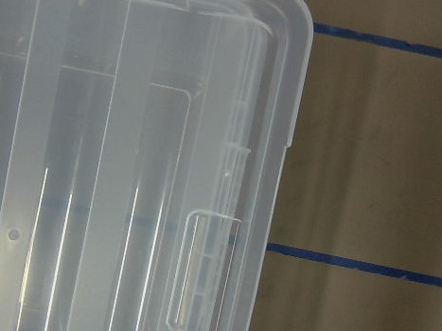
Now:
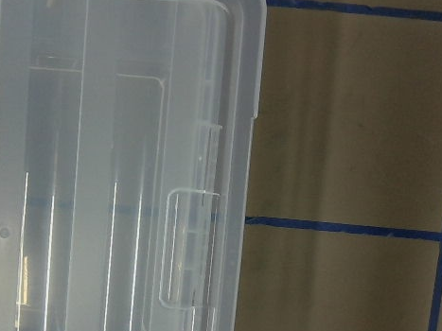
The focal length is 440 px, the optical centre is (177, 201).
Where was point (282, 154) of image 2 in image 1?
[304, 183]
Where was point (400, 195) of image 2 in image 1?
[419, 238]
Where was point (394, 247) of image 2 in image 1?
[406, 290]
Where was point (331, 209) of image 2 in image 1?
[347, 244]
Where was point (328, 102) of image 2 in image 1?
[357, 136]
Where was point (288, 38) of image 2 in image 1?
[323, 66]
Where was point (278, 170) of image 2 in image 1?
[298, 199]
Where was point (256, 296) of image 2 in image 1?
[261, 324]
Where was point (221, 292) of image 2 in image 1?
[235, 322]
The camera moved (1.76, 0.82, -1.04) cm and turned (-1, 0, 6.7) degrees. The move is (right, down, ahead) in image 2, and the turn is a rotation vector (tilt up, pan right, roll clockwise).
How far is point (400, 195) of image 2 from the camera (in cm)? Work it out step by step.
Match in image 1: (419, 238)
Lens distortion: small
With the camera's turn undone = (419, 238) rotated by (1, 0, -6.7) degrees = (421, 202)
Disparity in x = 421 − 400 = 21 px
Pixels from centre = 421 − 177 = 244 px
Depth = (focal length × move right − pixels from centre × move ahead) / disparity = (440 × 1.76 − 244 × (-1.04)) / 21 = (774.4 − (-253.76)) / 21 = 1028.16 / 21 = 49.0 cm
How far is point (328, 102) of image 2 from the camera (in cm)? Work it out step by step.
Match in image 1: (357, 136)
Lens distortion: small
With the camera's turn undone = (357, 136) rotated by (1, 0, -6.7) degrees = (348, 107)
Disparity in x = 348 − 328 = 20 px
Pixels from centre = 348 − 177 = 171 px
Depth = (focal length × move right − pixels from centre × move ahead) / disparity = (440 × 1.76 − 171 × (-1.04)) / 20 = (774.4 − (-177.84)) / 20 = 952.24 / 20 = 47.6 cm
